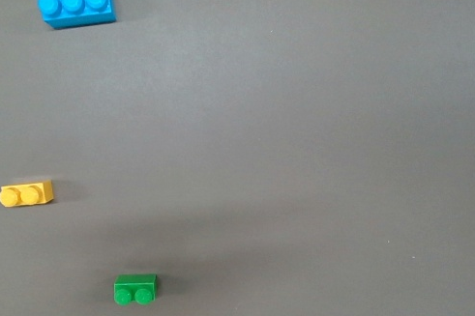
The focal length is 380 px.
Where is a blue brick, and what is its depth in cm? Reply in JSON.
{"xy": [69, 9], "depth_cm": 49.5}
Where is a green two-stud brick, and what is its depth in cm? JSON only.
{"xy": [137, 287], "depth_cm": 57.6}
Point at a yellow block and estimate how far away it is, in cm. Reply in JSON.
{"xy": [36, 192], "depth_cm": 53.8}
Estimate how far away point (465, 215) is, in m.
0.606
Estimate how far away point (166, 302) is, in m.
0.629
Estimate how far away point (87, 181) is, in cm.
58.7
